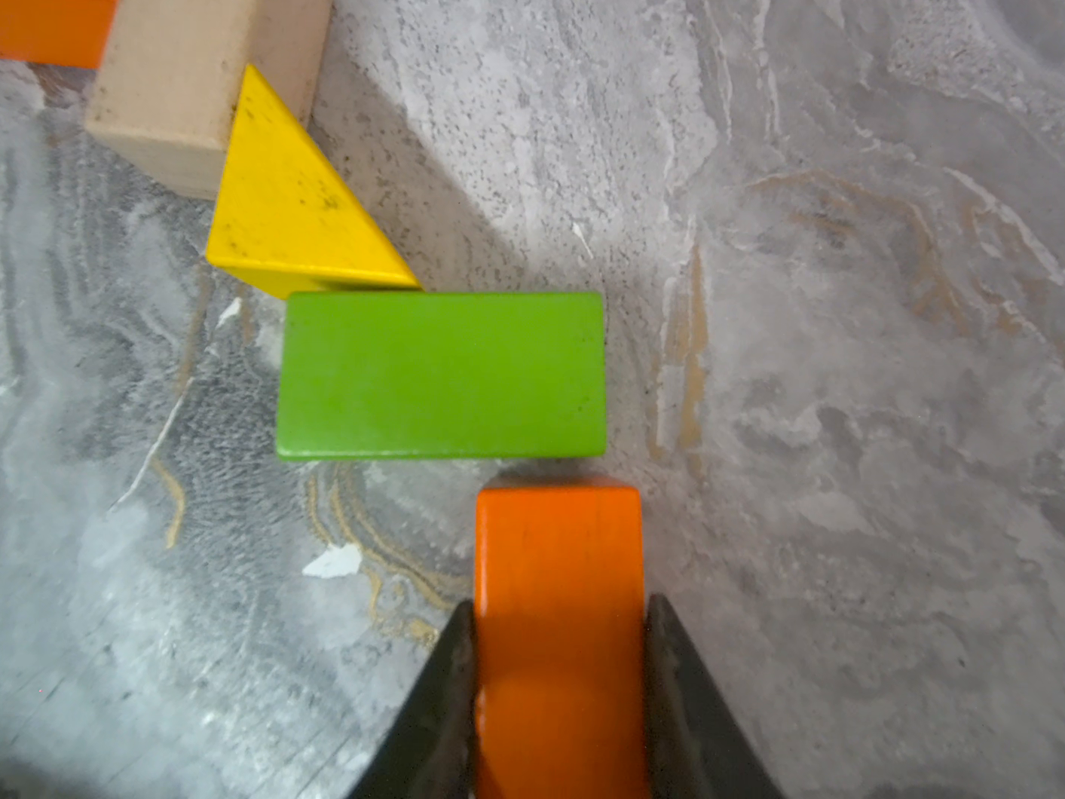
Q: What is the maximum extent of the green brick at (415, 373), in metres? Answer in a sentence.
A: The span of the green brick at (415, 373) along its longest direction is 0.060 metres.
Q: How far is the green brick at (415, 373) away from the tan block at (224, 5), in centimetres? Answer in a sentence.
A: The vector from the green brick at (415, 373) to the tan block at (224, 5) has a length of 8.5 centimetres.
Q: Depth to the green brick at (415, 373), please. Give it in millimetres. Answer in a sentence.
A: The green brick at (415, 373) has a depth from the camera of 95 millimetres.
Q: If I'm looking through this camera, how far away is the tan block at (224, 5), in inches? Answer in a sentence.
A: The depth of the tan block at (224, 5) is 4.2 inches.
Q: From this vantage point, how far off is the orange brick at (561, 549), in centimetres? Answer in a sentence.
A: Looking through the camera, the orange brick at (561, 549) is about 8.4 centimetres away.
